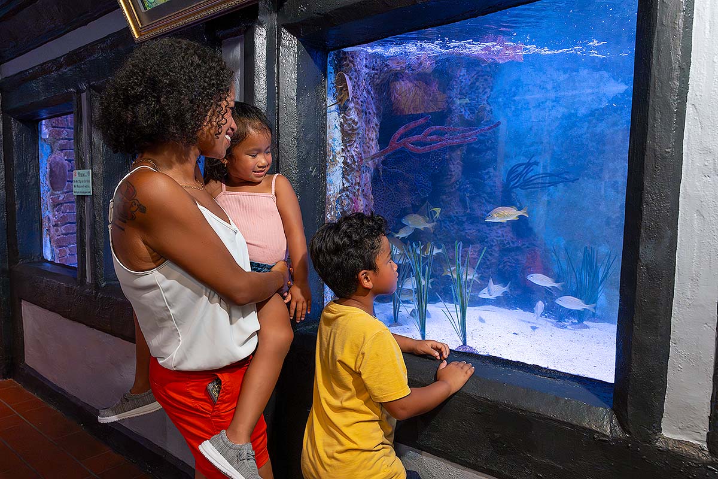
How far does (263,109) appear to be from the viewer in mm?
2189

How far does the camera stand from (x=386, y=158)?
8.06 feet

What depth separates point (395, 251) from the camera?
2.47 meters

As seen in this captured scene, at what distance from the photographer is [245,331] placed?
1636 millimetres

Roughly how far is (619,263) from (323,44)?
5.20 ft

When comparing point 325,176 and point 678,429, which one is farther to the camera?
point 325,176

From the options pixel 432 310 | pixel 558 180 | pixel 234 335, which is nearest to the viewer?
pixel 234 335

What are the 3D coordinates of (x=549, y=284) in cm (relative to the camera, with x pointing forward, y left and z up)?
(201, -79, -18)

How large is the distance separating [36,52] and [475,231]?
390 cm

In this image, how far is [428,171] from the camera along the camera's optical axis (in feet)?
7.65

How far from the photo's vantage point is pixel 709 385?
1274mm

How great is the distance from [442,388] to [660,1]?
1.28m

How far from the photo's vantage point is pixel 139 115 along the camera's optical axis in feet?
4.76

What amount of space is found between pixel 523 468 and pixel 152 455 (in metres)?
2.47

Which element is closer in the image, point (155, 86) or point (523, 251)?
point (155, 86)

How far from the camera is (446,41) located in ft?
7.52

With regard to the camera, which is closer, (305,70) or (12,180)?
(305,70)

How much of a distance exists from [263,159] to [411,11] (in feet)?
2.62

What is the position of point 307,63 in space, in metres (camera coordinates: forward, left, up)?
(2.24, 0.24, 0.81)

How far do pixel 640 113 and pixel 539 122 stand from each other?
70cm

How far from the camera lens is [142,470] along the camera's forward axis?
124 inches

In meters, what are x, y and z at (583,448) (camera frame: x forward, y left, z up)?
(1.45, -0.67, -0.62)

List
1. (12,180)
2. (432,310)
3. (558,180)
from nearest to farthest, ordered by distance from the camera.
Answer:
(558,180), (432,310), (12,180)
